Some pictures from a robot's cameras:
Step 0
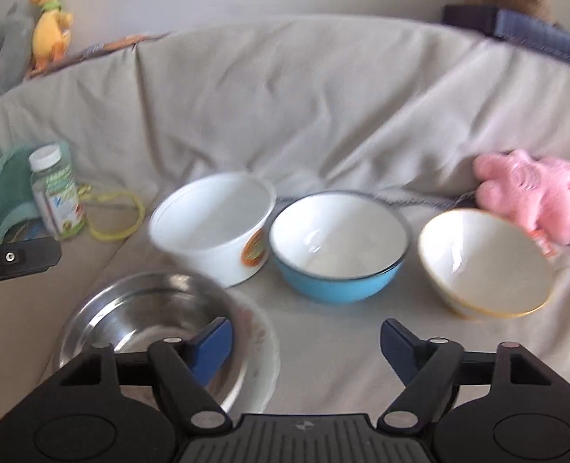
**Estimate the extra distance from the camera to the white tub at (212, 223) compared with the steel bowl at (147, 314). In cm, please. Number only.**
13.3

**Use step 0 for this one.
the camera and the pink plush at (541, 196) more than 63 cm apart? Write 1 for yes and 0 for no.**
0

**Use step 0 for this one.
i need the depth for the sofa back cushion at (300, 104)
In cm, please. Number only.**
46.3

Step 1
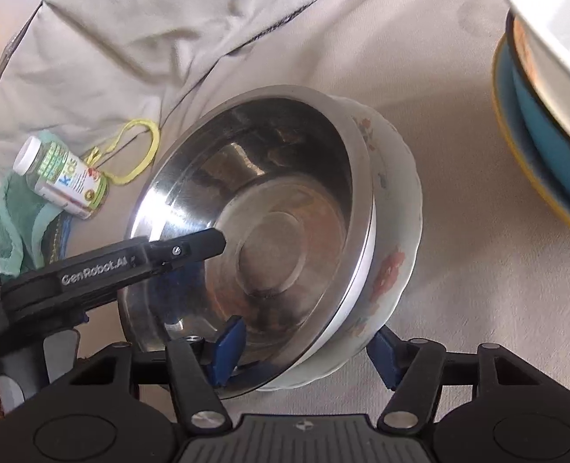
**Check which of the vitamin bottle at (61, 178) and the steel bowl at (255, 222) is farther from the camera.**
vitamin bottle

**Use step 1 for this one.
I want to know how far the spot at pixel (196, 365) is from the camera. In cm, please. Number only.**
7.7

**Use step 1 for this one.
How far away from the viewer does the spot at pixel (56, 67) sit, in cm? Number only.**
38.6

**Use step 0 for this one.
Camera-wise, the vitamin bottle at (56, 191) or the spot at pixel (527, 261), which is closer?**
spot at pixel (527, 261)

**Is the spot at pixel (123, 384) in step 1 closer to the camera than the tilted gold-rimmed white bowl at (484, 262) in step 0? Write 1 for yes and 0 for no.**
1

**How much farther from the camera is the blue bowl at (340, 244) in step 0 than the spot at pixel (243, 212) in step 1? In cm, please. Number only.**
20.0

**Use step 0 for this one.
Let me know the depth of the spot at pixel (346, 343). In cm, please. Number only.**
30.6

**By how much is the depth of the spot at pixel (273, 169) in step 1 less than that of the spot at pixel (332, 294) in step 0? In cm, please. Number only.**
11.0

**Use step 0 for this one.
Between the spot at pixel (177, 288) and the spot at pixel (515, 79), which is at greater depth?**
spot at pixel (515, 79)

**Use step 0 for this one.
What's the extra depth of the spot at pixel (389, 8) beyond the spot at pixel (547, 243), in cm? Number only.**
16.7

